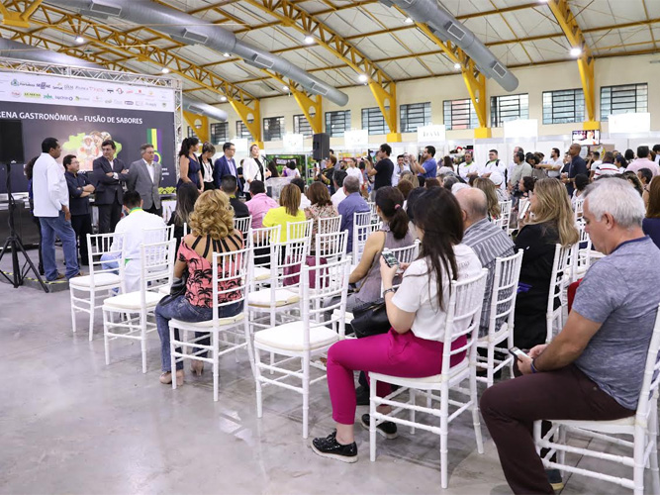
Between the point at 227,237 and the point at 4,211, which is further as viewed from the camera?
the point at 4,211

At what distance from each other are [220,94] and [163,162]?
14.2 metres

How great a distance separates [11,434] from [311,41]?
1491 cm

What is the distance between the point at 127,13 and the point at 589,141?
10.7m

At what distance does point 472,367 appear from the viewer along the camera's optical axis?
2.79 metres

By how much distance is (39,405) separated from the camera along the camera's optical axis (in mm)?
3426

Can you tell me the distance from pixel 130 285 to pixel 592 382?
3607 mm

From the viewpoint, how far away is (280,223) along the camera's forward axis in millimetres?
5112

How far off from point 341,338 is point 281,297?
96cm

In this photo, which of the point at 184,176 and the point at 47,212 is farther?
the point at 184,176

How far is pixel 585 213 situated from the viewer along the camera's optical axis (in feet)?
7.06

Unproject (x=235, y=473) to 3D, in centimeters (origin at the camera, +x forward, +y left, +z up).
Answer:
(263, 41, -97)

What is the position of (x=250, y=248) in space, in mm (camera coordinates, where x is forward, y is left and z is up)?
(3750, 486, -9)

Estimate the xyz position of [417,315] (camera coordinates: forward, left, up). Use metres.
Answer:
(2.45, -0.35, -0.27)

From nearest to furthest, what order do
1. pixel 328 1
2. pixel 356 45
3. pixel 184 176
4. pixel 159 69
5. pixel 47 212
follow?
pixel 47 212 < pixel 184 176 < pixel 328 1 < pixel 356 45 < pixel 159 69

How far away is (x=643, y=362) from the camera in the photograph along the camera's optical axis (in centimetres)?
207

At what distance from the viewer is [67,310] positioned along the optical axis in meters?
5.64

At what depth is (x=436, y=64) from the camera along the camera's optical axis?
18011 mm

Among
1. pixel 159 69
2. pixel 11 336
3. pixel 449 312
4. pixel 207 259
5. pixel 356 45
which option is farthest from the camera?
pixel 159 69

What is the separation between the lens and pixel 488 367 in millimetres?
3034

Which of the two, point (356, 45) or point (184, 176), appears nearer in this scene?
point (184, 176)

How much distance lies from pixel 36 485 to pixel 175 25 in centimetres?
1357

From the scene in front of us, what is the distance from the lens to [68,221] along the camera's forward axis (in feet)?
22.1
